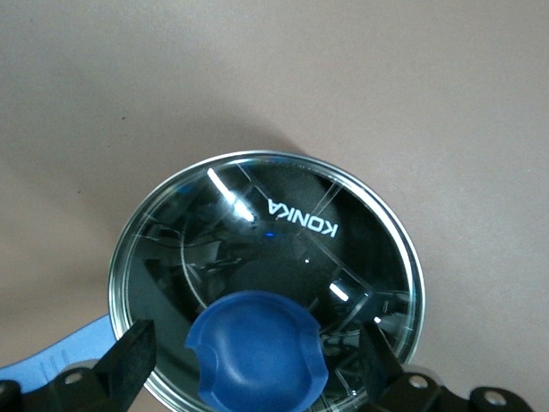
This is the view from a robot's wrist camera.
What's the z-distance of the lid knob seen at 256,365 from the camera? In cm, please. 14.0 centimetres.
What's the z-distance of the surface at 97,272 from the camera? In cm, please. 28.2 centimetres.
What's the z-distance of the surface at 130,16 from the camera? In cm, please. 24.3 centimetres.
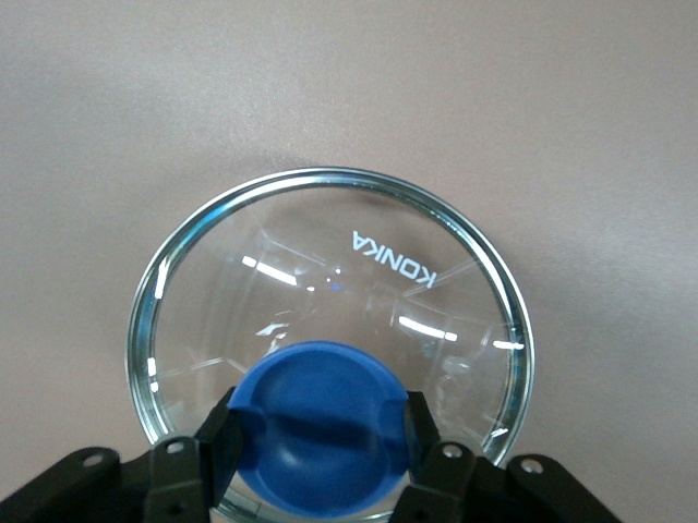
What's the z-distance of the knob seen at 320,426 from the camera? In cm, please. 13.4 centimetres.
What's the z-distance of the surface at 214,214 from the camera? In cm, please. 16.7 centimetres.
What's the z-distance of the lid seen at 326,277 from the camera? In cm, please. 20.4 centimetres.
